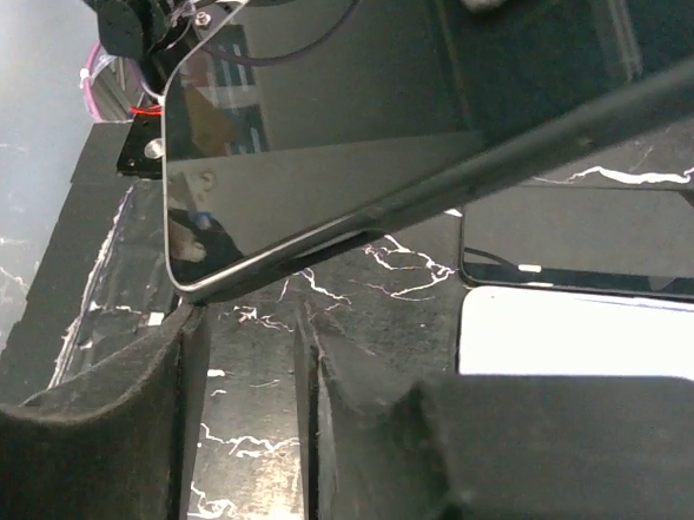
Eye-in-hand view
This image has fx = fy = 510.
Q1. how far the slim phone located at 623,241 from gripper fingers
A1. 26.3 centimeters

